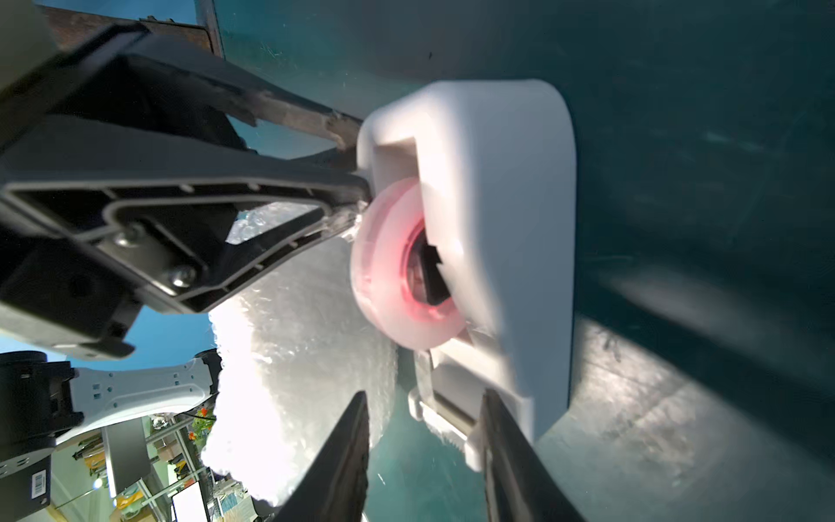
To avoid the bubble wrap at (302,350), the gripper should sidestep right.
Given the location of the pink tape roll at (419,325), the move that brings the bubble wrap at (302,350) there in camera terms is 5.7cm to the right, 2.5cm up and 5.8cm back.
